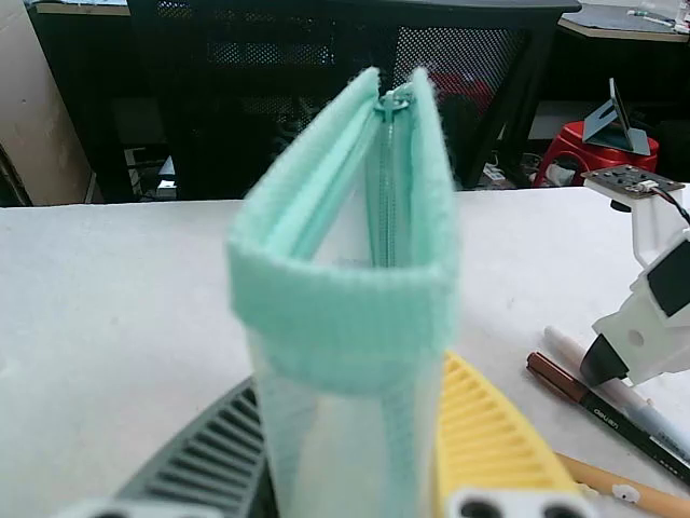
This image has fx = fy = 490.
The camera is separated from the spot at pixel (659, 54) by 2.02 m.
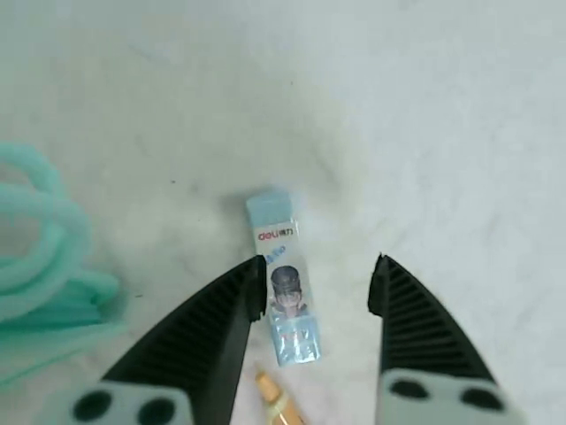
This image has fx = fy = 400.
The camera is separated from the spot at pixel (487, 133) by 0.16 m.
